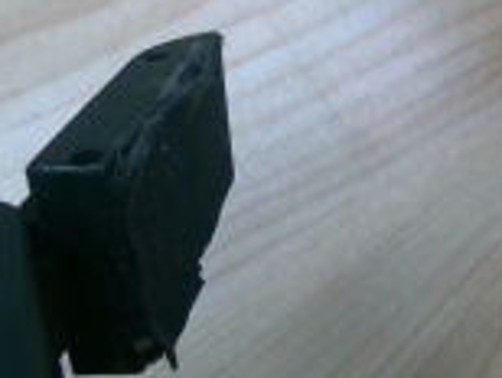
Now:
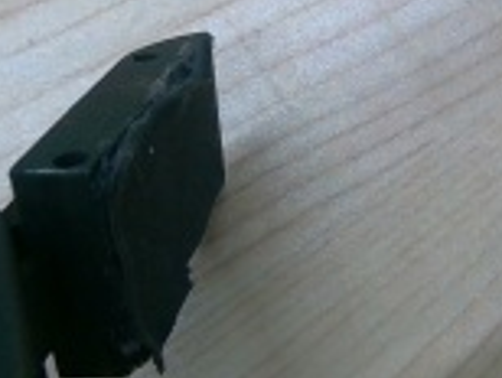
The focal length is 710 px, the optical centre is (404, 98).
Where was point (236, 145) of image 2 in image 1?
hidden
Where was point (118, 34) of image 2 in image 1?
hidden
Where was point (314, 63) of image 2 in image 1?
[264, 134]
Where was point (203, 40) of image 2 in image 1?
on the gripper
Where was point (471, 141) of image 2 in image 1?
[387, 197]
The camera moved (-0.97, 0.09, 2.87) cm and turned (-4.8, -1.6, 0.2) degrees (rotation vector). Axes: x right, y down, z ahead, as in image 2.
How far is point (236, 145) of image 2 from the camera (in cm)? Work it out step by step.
In image 1: hidden, so can't triangulate
Depth by eye ≈ 10.7 cm
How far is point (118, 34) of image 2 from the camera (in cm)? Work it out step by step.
In image 1: hidden, so can't triangulate
Depth by eye ≈ 11.4 cm
